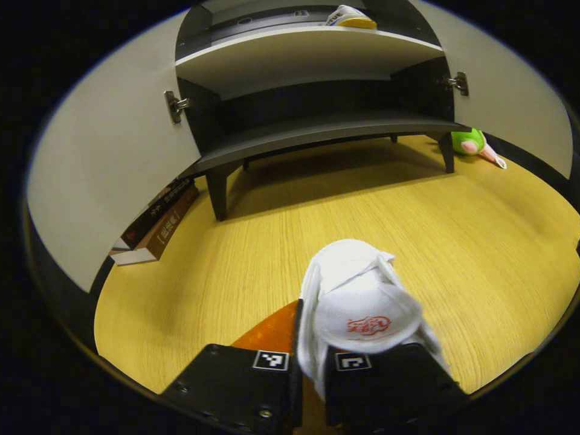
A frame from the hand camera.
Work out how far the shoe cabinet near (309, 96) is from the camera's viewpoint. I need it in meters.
0.437 meters
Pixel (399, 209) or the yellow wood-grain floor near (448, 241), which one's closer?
the yellow wood-grain floor near (448, 241)
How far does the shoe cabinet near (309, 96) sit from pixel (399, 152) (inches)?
11.8 inches
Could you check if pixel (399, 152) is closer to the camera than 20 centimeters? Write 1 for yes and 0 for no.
0
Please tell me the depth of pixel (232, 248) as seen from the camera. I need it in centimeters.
28.0 centimeters
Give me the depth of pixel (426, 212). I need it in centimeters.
22.3 centimeters
